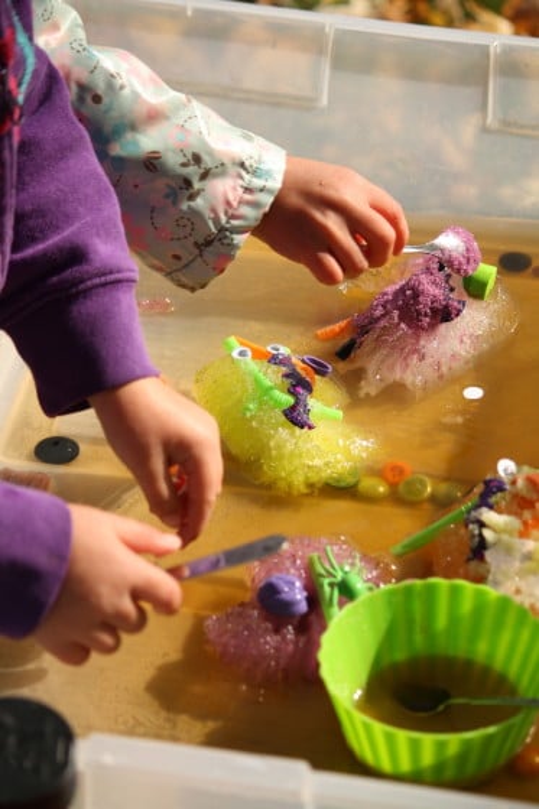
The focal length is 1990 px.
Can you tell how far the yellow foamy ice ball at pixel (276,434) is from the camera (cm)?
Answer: about 102.6cm
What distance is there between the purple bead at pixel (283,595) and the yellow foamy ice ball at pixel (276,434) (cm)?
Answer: about 13.7cm
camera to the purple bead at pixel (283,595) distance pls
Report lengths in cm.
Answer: about 90.9cm
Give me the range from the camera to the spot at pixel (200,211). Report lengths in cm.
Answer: about 104.3cm
